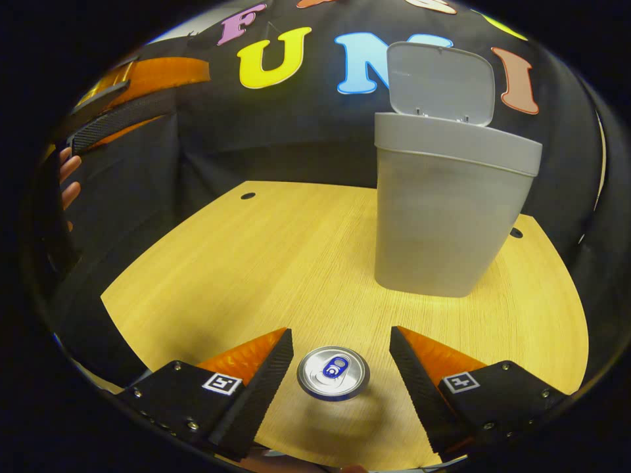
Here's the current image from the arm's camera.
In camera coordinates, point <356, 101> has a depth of 47 centimeters.
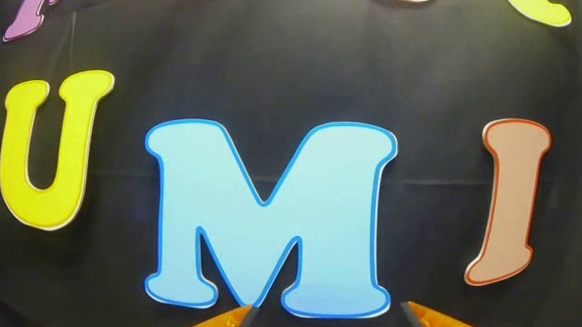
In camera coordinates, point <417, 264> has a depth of 38 centimeters.
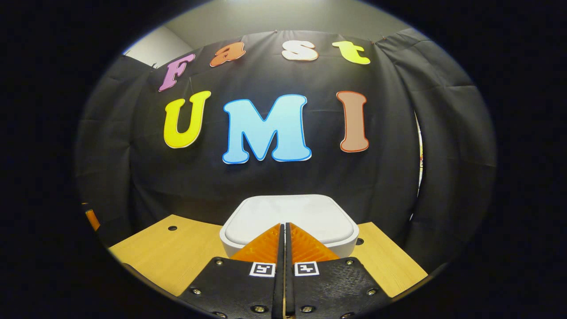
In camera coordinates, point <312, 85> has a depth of 50 centimeters.
